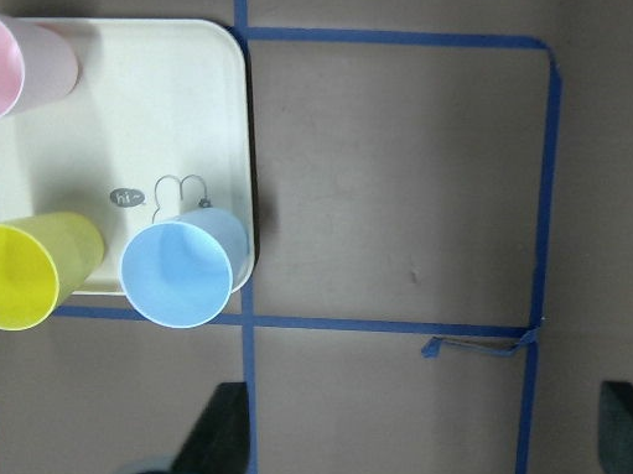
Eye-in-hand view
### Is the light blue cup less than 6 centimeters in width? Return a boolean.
false

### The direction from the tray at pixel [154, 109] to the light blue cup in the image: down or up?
down

